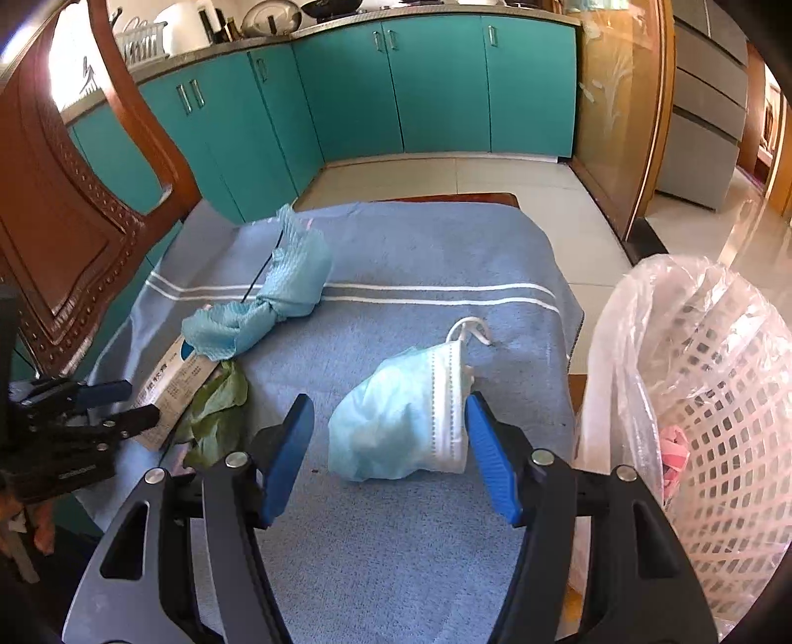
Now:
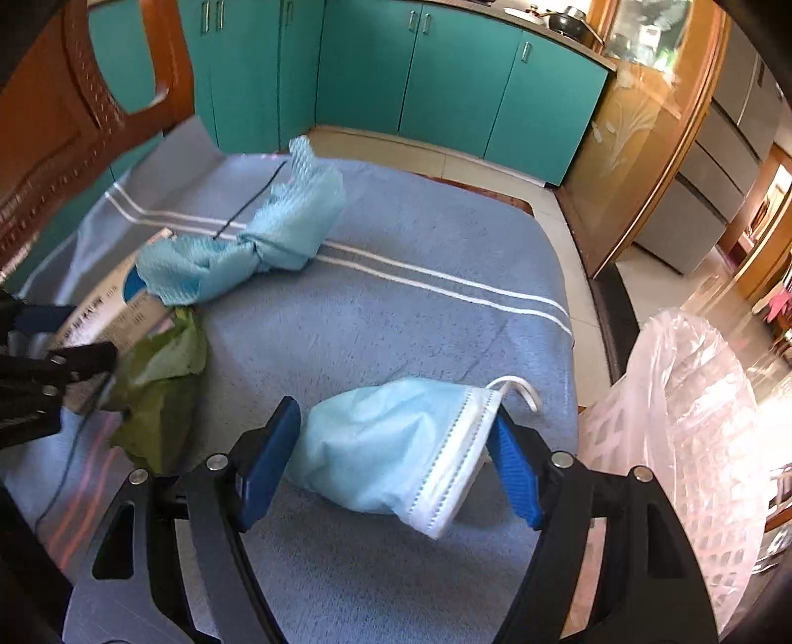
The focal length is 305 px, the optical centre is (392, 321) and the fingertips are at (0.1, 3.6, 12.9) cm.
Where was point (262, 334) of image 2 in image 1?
[287, 368]
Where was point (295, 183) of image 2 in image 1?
[289, 247]
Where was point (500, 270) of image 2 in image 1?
[479, 268]
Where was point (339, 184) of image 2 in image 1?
[322, 240]
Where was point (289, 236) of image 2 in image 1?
[293, 292]
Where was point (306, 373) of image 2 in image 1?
[321, 391]
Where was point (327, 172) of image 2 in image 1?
[310, 233]
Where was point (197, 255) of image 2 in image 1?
[229, 319]
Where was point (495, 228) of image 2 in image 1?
[472, 230]
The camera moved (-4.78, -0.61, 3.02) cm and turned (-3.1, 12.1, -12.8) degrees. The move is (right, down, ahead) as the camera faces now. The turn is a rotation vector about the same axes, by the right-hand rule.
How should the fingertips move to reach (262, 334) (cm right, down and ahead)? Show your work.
Match in image 1: (287, 368)
Lens distortion: small
With the camera's turn undone = (287, 368) rotated by (3.1, -12.1, 12.8) degrees = (202, 321)
Disparity in x = 202 − 262 = -60 px
Pixels from centre = 202 − 392 = -190 px
Depth = (focal length × move right − pixels from centre × move ahead) ÷ disparity = (305 × (-4.78) − (-190) × 3.02) ÷ (-60) = (-1457.9 − (-573.8)) ÷ (-60) = -884.1 ÷ (-60) = 14.7 cm
Right of the camera ≈ -6.7 cm
Down from the camera ≈ 0.7 cm
Offset = (right, down, depth) − fingertips = (-6.7, 0.7, 14.7) − (0.1, 3.6, 12.9) = (-6.8, -2.9, 1.8) cm
Between the fingers? no
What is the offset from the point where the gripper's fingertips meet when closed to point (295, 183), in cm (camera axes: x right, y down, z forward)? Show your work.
Match in image 1: (289, 247)
Lens distortion: large, but it has little effect on this depth
With the camera's turn undone = (289, 247) rotated by (3.1, -12.1, 12.8) degrees = (233, 190)
Disparity in x = 233 − 295 = -62 px
Pixels from centre = 233 − 392 = -159 px
Depth = (focal length × move right − pixels from centre × move ahead) ÷ disparity = (305 × (-4.78) − (-159) × 3.02) ÷ (-62) = (-1457.9 − (-480.18)) ÷ (-62) = -977.72 ÷ (-62) = 15.8 cm
Right of the camera ≈ -5.6 cm
Down from the camera ≈ -8.0 cm
Offset = (right, down, depth) − fingertips = (-5.6, -8.0, 15.8) − (0.1, 3.6, 12.9) = (-5.7, -11.6, 2.9) cm
Between the fingers? no
